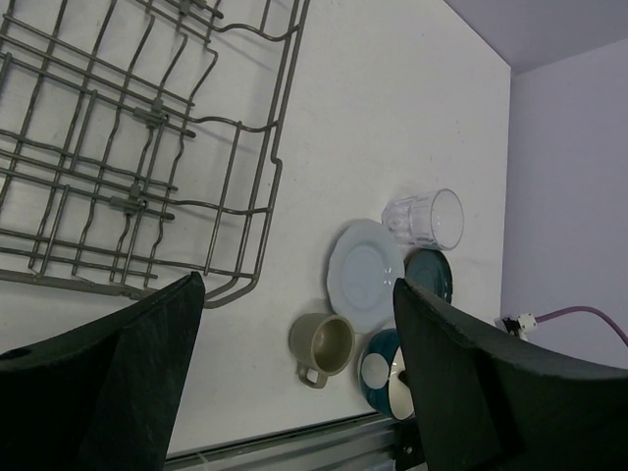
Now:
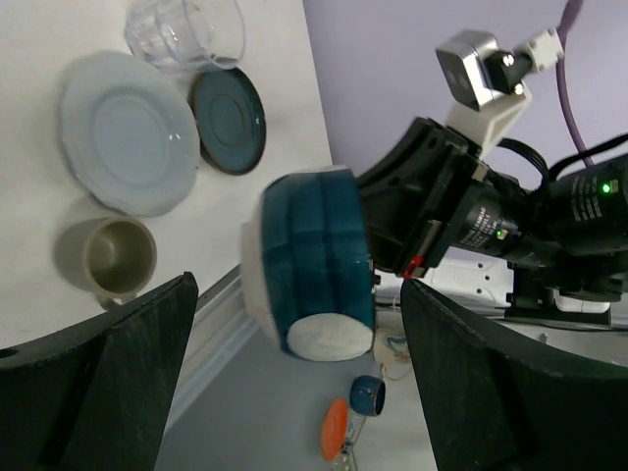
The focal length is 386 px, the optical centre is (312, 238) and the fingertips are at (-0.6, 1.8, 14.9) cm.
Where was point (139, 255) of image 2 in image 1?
[340, 352]
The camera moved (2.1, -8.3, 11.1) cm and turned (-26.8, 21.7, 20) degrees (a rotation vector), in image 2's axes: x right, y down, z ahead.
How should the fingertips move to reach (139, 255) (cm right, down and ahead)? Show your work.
Match in image 1: (340, 352)
Lens distortion: small
Without the rotation = (340, 352) rotated by (26.8, -21.7, -20) degrees = (198, 180)
Shift in y = 180 - 255 = -75 px
Pixels from centre = 180 - 238 = -58 px
Depth = (focal length · move down - pixels from centre · move ahead) / shift = (386 · (-8.3) - (-58) · 11.1) / (-75) = (-3203.8 - (-643.8)) / (-75) = -2560 / (-75) = 34.1 cm
Right of the camera ≈ -15.4 cm
Down from the camera ≈ 1.6 cm
From the fingertips = (right, down, depth) - fingertips = (-15.4, 1.6, 34.1) - (-0.6, 1.8, 14.9) = (-14.8, -0.2, 19.2) cm
Is that point where the fingertips would close? no
